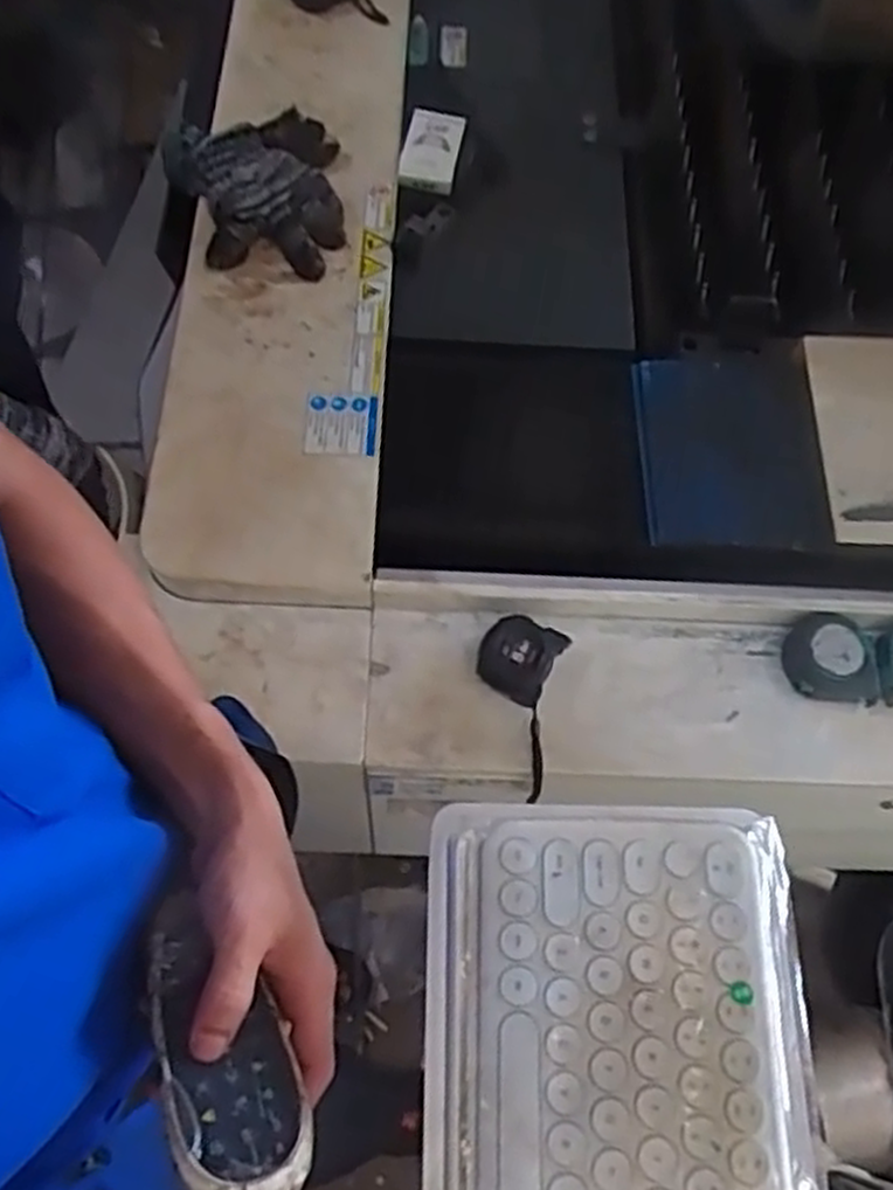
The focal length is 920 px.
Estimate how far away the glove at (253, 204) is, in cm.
93.7
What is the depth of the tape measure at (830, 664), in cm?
82.0
